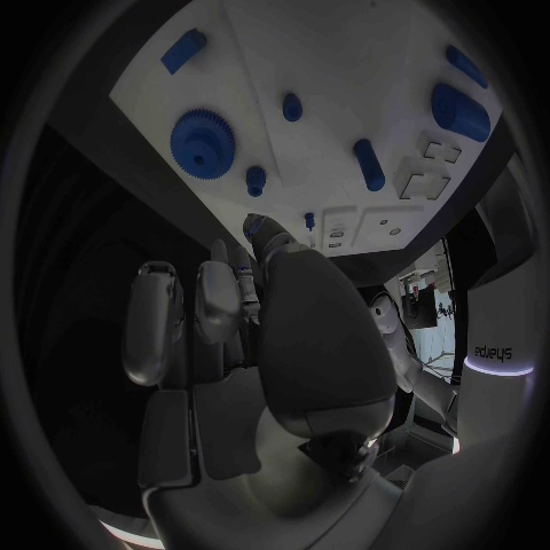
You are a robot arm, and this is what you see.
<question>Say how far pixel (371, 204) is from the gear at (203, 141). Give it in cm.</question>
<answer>22.5 cm.</answer>
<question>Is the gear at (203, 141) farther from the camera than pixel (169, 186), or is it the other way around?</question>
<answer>Pixel (169, 186).</answer>
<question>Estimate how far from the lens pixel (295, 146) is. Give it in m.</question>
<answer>0.116 m.</answer>
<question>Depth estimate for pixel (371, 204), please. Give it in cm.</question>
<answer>19.1 cm.</answer>
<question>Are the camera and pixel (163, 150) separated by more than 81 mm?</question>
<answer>Yes.</answer>
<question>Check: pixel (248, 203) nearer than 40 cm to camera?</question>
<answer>Yes.</answer>
